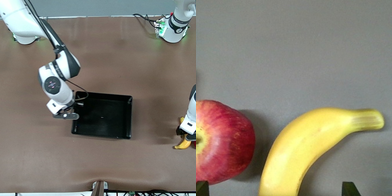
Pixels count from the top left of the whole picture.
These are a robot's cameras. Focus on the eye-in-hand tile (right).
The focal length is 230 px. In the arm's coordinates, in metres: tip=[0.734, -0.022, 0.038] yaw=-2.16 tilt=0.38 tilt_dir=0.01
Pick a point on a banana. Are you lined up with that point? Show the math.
Banana: at (296, 168)
Spot straight below the gripper: (278, 193)
Gap right in the image ≈ 0.014 m
Gap up in the image ≈ 0.019 m
Image right, in the arm's axes = (cos(yaw), sin(yaw)) = (cos(-2.16), sin(-2.16)) = (-0.556, -0.831)
Image up, in the arm's axes = (-sin(yaw), cos(yaw)) = (0.831, -0.556)
Move = gap right * image right + gap up * image up = 0.014 * (-0.556, -0.831) + 0.019 * (0.831, -0.556) = (0.008, -0.022) m
Target = tip + move = (0.734, -0.022) + (0.008, -0.022) = (0.742, -0.044) m
Distance to move = sqrt(0.008^2 + (-0.022)^2) = 0.023 m
Lined up (within 0.02 m)? 0.023 >= 0.02, so no
